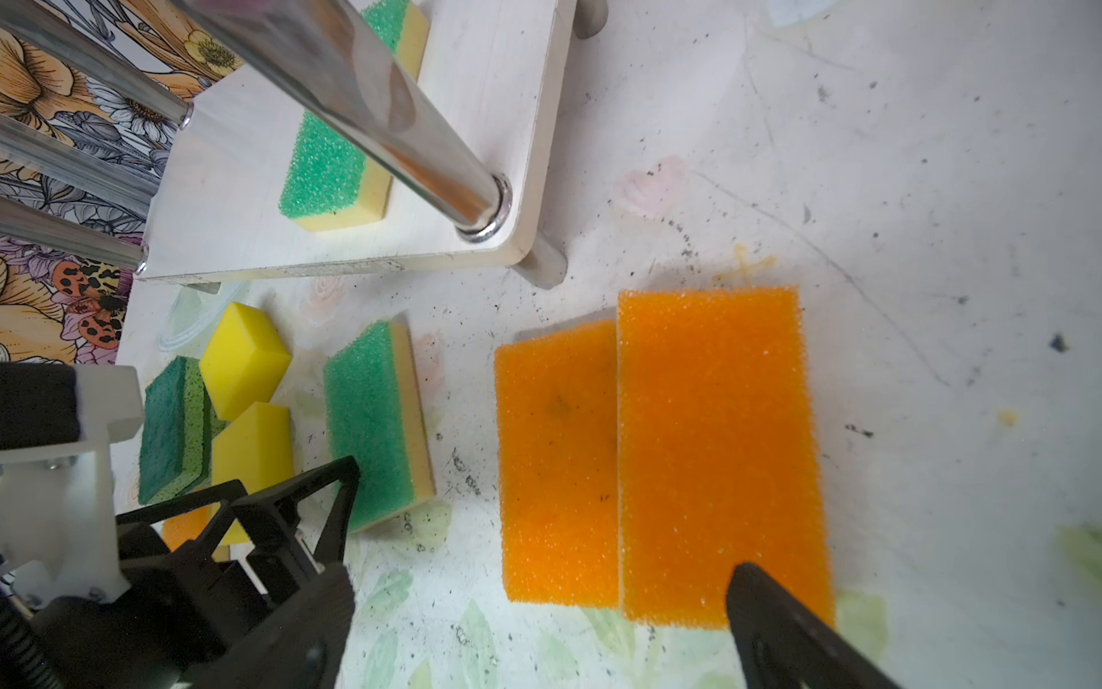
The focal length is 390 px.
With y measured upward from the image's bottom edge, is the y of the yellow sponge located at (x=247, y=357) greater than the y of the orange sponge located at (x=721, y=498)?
Yes.
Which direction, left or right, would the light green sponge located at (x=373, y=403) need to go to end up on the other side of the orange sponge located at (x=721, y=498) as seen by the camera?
Right.
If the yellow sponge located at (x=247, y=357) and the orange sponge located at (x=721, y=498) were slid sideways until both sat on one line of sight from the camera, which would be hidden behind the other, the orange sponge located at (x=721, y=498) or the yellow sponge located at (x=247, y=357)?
The yellow sponge.
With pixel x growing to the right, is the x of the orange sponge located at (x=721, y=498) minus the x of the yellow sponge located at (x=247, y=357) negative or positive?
Positive.
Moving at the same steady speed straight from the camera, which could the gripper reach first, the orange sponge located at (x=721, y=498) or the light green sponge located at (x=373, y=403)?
The orange sponge.
